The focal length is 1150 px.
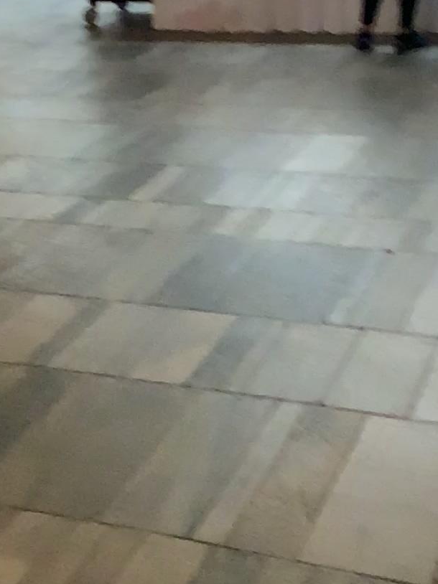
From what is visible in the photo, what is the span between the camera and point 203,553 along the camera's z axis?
2463mm

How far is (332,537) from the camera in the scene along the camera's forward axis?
98.0 inches

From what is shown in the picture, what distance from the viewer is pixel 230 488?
2.67m

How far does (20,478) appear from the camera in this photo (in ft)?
9.06

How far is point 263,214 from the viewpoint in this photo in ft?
14.0

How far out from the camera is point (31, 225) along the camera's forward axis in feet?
14.1

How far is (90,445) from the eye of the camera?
287 cm

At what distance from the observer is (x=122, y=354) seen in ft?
10.8

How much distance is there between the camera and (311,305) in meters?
3.50
